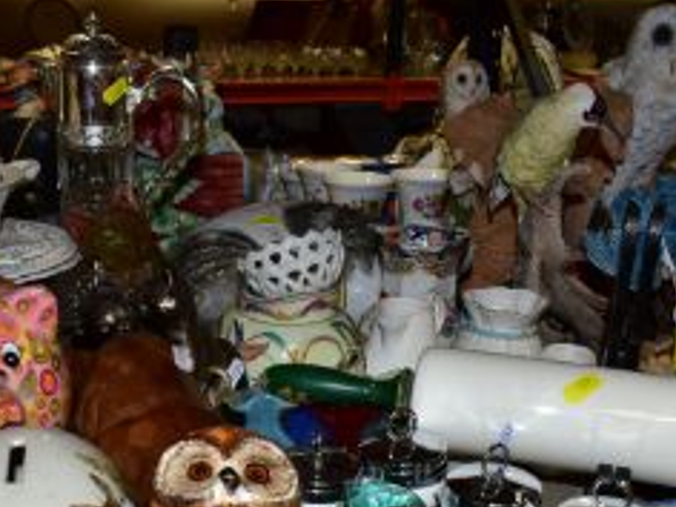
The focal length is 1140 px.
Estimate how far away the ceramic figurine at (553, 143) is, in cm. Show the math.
Opposite edges: (589, 84), (507, 191)
Actual size ~ 17.2 cm
Apparent size = sqrt((589 - 507)**2 + (191 - 84)**2) = 135 px
Distance from the camera = focal length * actual size / apparent size = 1140 * 17.2 / 135 = 145.2 cm
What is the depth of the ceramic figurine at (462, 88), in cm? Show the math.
Opposite edges: (462, 57), (462, 112)
Actual size ~ 8.2 cm
Apparent size = 112 - 57 = 55 px
Distance from the camera = focal length * actual size / apparent size = 1140 * 8.2 / 55 = 170.0 cm
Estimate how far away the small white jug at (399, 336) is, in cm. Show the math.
Opposite edges: (365, 336), (441, 336)
Actual size ~ 8.9 cm
Apparent size = 441 - 365 = 76 px
Distance from the camera = focal length * actual size / apparent size = 1140 * 8.9 / 76 = 133.5 cm
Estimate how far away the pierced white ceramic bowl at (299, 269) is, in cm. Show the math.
Opposite edges: (238, 271), (346, 259)
Actual size ~ 12.0 cm
Apparent size = sqrt((346 - 238)**2 + (271 - 259)**2) = 109 px
Distance from the camera = focal length * actual size / apparent size = 1140 * 12.0 / 109 = 125.5 cm
